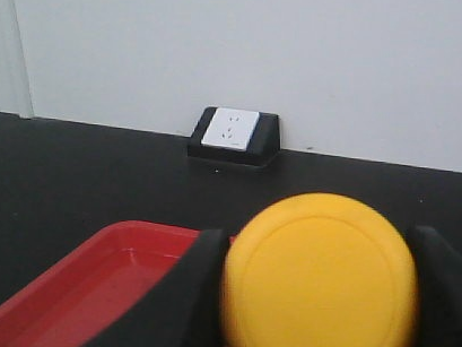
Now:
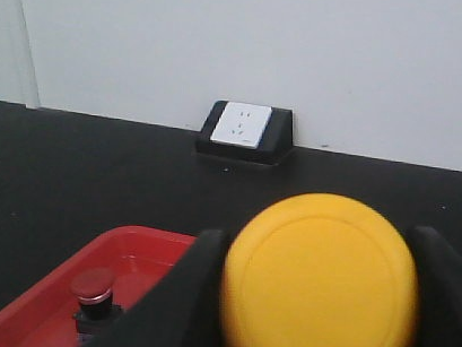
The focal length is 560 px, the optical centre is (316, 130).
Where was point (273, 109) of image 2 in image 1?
[261, 113]
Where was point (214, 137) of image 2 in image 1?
[204, 141]
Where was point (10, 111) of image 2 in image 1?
[5, 121]
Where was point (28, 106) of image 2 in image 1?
[22, 116]
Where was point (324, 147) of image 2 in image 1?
[309, 149]
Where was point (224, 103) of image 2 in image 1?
[214, 109]
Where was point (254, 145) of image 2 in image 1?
[243, 148]
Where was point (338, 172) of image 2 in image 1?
[323, 172]
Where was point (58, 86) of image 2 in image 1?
[51, 96]
